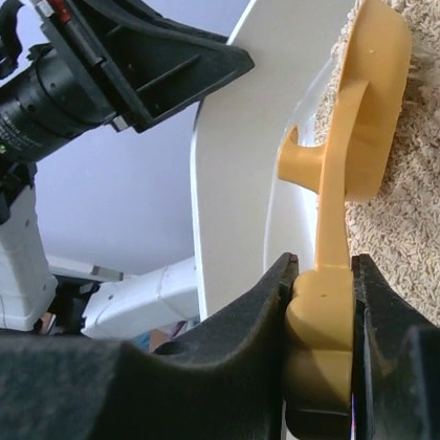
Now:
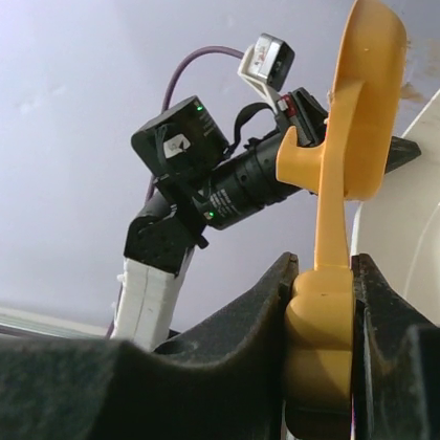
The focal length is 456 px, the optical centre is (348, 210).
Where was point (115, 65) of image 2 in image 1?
out of view
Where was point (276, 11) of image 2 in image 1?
out of view
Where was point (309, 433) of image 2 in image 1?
on the gripper
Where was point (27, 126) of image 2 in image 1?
out of view
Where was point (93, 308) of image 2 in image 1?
out of view
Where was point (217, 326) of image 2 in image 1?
on the gripper
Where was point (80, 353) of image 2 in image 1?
on the gripper
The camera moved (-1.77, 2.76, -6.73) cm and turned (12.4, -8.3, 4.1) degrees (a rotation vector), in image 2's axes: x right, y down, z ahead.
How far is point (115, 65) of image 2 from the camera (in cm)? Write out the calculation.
Match in image 1: out of view, so can't triangulate
Depth by eye ~ 76.4 cm
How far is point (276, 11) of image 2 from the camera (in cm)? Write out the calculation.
Match in image 1: out of view, so can't triangulate
Depth by eye ~ 77.2 cm
